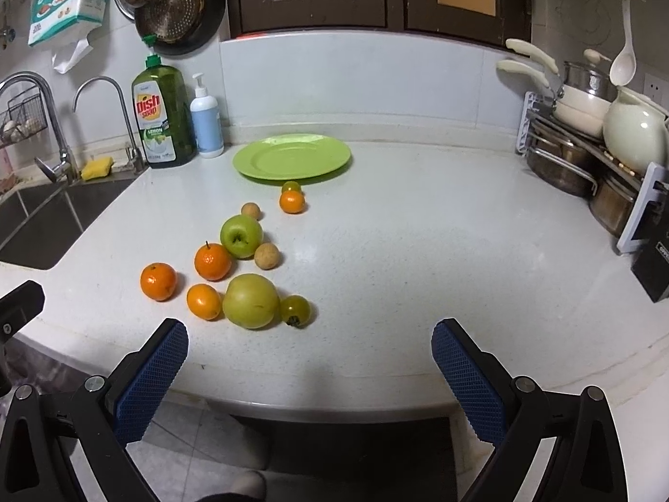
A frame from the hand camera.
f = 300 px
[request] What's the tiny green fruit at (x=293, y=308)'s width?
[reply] About 1 in, judging by the image.
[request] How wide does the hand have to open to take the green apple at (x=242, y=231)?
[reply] Roughly 2 in.
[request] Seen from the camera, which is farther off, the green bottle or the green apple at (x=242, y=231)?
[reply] The green bottle is the farther one.
